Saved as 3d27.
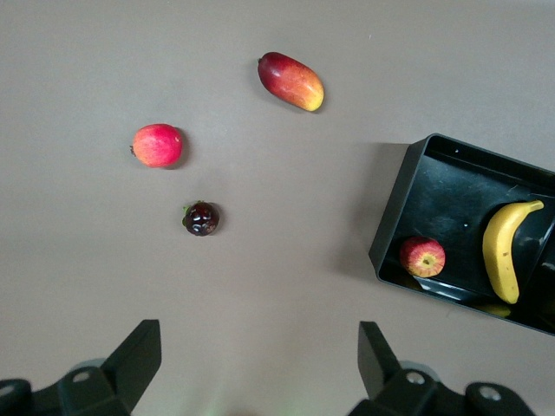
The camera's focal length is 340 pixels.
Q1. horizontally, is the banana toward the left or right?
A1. right

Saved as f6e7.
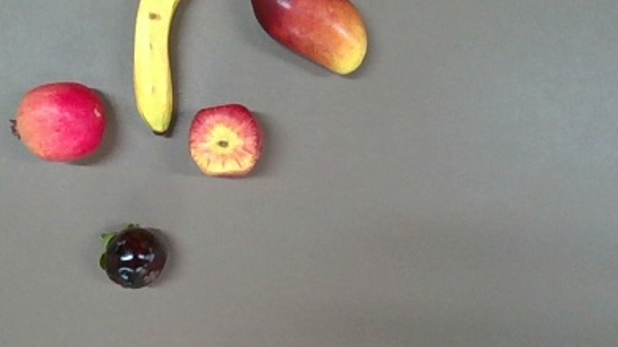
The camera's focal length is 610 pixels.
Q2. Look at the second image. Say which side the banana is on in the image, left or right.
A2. left

